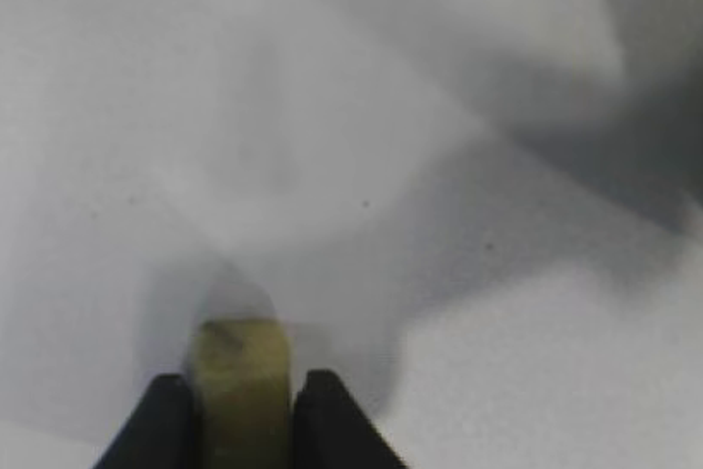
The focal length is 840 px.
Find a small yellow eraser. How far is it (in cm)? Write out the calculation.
Position in the image: (243, 444)
Edges: (201, 462), (289, 462)
Apparent span = 289 - 201 = 88 px
True span ≈ 1.1 cm
Distance = focal length * true span / apparent span = 840 * 1.1 / 88 = 10.5 cm
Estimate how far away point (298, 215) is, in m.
0.123
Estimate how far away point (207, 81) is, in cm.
11.9
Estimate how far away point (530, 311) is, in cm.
12.7
